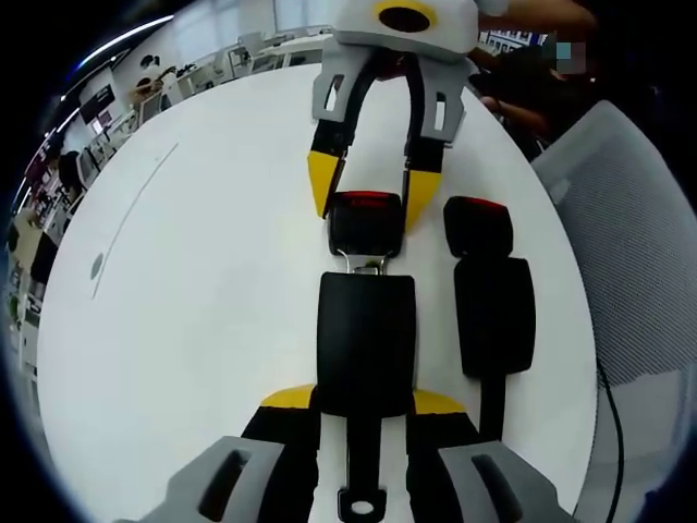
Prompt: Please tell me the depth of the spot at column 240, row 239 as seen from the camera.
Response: 0.168 m

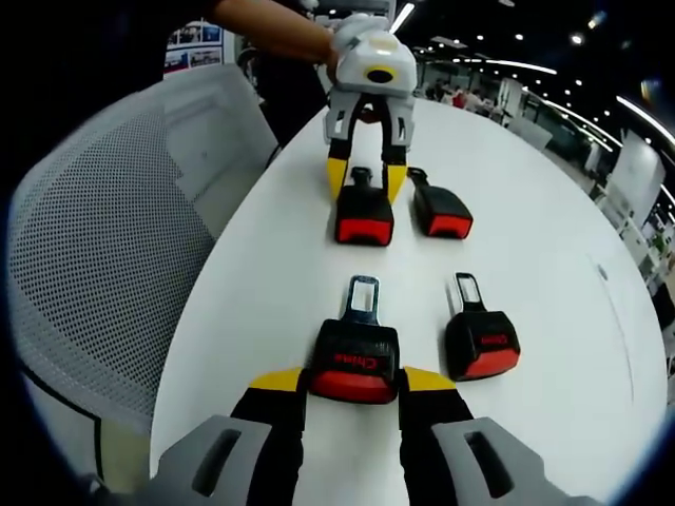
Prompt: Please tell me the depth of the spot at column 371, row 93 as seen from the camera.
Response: 0.191 m

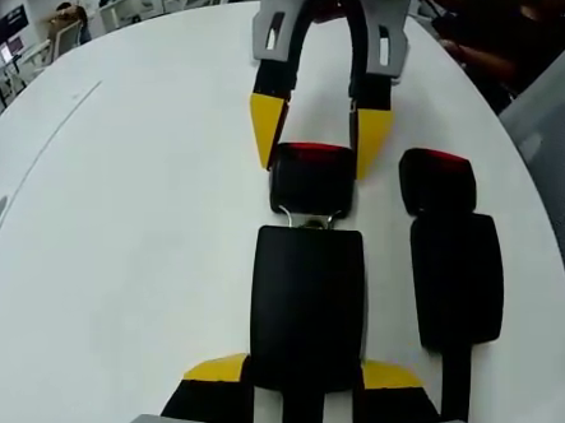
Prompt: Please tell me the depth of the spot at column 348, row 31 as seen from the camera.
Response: 0.375 m

